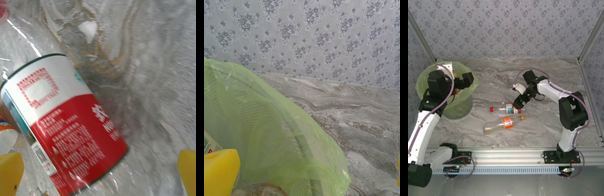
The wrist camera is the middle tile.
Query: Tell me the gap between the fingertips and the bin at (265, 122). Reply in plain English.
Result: The fingertips are 8.7 cm from the bin at (265, 122).
